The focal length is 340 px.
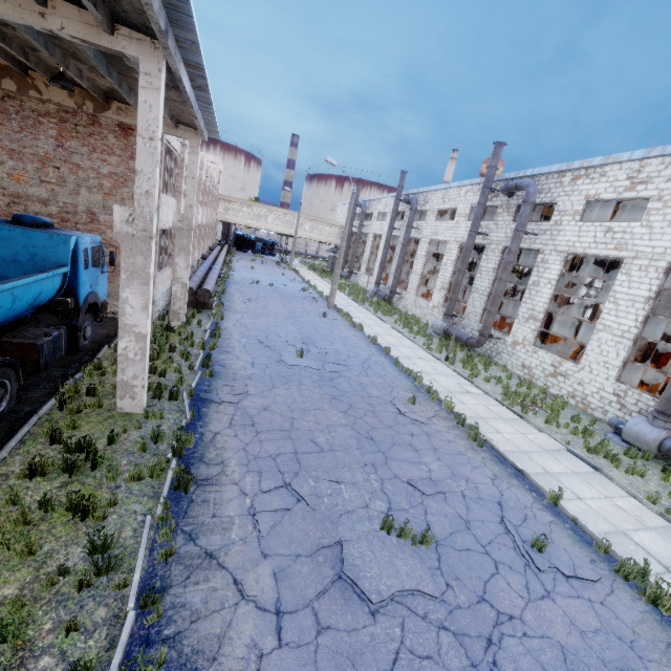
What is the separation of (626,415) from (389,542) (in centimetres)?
1349

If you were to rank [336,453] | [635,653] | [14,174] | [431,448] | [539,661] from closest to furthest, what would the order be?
[539,661] < [635,653] < [336,453] < [431,448] < [14,174]

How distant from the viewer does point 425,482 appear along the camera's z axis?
8062 millimetres

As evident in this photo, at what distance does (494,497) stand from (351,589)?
4607mm

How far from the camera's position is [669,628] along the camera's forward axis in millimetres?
5723

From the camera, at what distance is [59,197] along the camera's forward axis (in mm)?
12852

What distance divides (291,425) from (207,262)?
72.3 ft

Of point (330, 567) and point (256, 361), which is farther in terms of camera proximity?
point (256, 361)

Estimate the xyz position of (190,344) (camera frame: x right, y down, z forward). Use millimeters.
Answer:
(-5687, 349, 13141)

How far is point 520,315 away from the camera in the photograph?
1950 centimetres

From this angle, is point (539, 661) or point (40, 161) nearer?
point (539, 661)

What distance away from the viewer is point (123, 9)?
5719 millimetres

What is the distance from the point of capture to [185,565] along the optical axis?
5070 mm

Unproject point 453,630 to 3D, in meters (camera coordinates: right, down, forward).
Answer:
(1.75, 4.37, 4.96)

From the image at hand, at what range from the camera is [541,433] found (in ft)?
39.4

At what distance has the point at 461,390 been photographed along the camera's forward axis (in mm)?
14609

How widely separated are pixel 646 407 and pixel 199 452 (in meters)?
16.4

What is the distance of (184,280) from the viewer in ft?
46.7

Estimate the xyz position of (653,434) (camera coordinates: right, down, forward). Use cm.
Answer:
(1119, 348, 1180)

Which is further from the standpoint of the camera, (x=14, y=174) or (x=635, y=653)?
(x=14, y=174)

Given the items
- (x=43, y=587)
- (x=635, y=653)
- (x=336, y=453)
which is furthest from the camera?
(x=336, y=453)

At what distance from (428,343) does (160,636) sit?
747 inches

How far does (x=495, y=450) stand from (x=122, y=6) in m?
13.2
